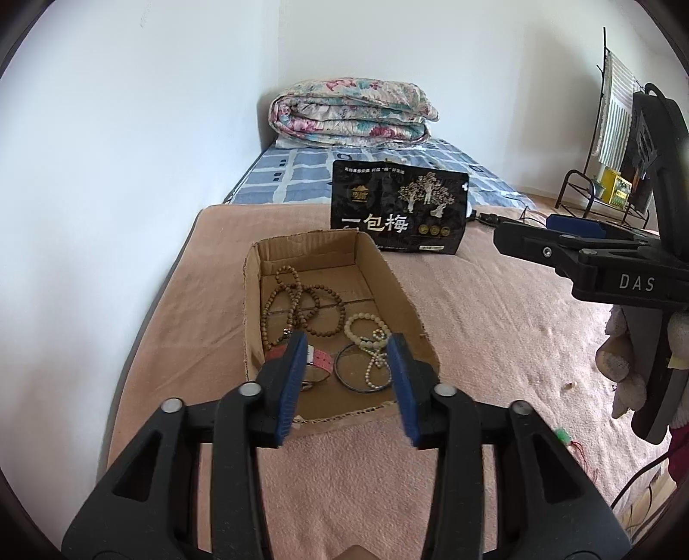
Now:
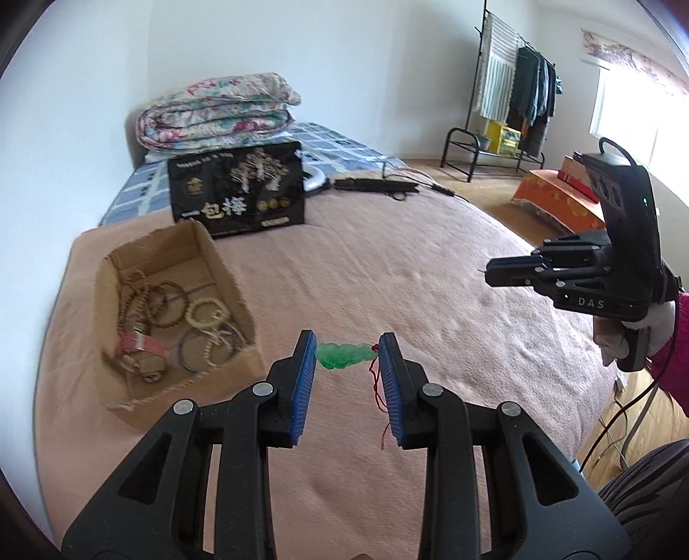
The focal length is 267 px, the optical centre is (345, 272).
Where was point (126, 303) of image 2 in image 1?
[271, 298]
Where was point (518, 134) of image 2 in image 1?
[629, 185]
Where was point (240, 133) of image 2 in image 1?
[376, 138]
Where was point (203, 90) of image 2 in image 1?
[343, 88]
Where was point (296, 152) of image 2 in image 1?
[464, 185]
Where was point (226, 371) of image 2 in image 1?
hidden
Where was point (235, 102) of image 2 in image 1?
[374, 106]
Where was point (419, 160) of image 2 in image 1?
[537, 197]
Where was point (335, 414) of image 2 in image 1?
hidden
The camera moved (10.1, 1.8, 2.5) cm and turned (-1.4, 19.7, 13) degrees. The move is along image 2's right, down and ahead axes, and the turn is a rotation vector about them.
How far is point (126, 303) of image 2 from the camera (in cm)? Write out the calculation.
Match in image 1: (271, 298)
Lens distortion: too large to triangulate
Estimated depth ≈ 27.4 cm
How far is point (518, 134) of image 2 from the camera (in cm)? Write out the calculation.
Match in image 1: (629, 185)
Lens distortion: too large to triangulate
Estimated depth ≈ 182.5 cm
